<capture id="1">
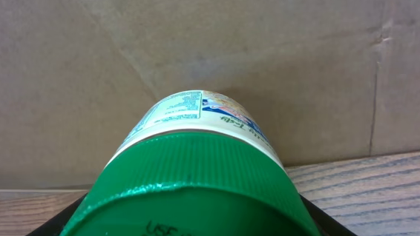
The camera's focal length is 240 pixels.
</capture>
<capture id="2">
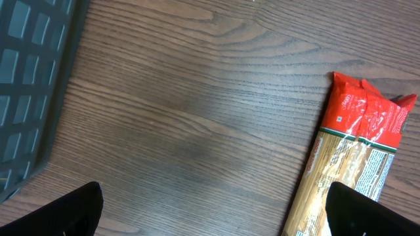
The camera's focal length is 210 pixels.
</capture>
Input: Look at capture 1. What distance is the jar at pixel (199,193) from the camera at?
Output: 5.3 cm.
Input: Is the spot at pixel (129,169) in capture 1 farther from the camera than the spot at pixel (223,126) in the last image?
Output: No.
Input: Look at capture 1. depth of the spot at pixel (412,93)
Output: 15.9 cm.
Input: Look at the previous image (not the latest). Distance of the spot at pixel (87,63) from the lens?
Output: 15.9 cm.
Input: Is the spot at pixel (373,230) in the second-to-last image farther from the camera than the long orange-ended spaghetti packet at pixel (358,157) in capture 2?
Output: No.
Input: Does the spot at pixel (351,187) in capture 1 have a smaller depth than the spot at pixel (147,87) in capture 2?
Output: Yes.
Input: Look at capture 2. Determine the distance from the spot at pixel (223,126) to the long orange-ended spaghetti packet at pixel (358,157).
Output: 15.0 cm.
